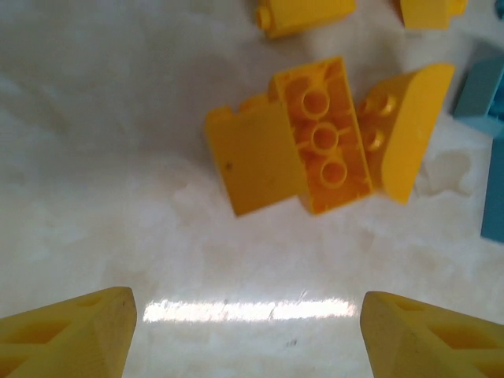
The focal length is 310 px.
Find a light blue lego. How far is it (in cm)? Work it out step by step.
Pixel: (480, 106)
Edge pixels: (478, 62), (478, 130)
Span in pixels = 130 − 62 = 68 px
Real span ≈ 3.5 cm
Distance = focal length × real span ÷ span in pixels = 310 × 3.5 ÷ 68 = 16.0 cm
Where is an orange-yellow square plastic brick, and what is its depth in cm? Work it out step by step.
Pixel: (280, 17)
Edge pixels: (256, 18), (339, 18)
Span in pixels = 339 − 256 = 83 px
Real span ≈ 3.8 cm
Distance = focal length × real span ÷ span in pixels = 310 × 3.8 ÷ 83 = 14.2 cm
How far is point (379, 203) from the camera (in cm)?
17.0
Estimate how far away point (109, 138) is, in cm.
13.8
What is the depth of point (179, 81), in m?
0.14
